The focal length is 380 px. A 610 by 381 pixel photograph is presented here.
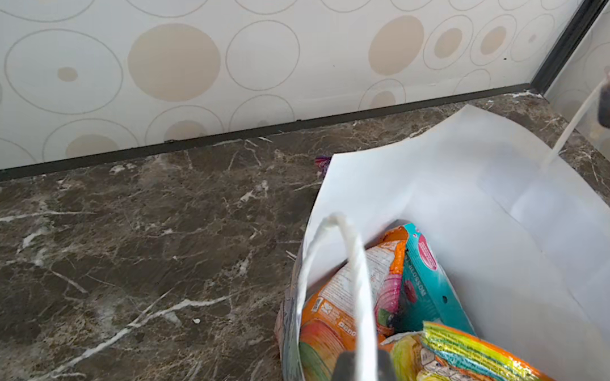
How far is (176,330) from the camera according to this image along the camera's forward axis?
16.02 inches

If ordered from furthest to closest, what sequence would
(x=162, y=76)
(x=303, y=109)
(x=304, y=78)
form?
1. (x=303, y=109)
2. (x=304, y=78)
3. (x=162, y=76)

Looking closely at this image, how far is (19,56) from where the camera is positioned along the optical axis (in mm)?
428

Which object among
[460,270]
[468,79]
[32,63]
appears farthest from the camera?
[468,79]

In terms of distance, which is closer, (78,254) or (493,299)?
(493,299)

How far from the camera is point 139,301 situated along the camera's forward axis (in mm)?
420

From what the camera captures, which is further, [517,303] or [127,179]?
[127,179]

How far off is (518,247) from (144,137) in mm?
485

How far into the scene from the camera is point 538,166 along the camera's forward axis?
0.752ft

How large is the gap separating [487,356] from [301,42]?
45.4 centimetres

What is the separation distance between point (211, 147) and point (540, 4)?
633 millimetres

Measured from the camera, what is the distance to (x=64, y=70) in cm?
45.3

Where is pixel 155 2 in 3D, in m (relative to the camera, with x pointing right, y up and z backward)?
(-0.160, 0.194, -0.429)

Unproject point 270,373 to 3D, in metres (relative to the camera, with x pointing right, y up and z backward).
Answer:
(-0.029, -0.162, -0.391)

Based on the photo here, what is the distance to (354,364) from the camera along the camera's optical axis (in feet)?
0.289

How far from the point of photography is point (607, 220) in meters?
0.199

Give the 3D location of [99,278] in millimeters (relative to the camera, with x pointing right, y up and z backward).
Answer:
(-202, -80, -430)

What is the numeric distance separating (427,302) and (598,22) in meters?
0.741

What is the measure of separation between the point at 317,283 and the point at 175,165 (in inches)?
10.80

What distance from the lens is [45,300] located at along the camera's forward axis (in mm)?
413

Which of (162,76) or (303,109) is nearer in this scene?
(162,76)

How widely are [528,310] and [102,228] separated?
430mm

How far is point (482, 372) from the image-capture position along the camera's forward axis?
0.185m
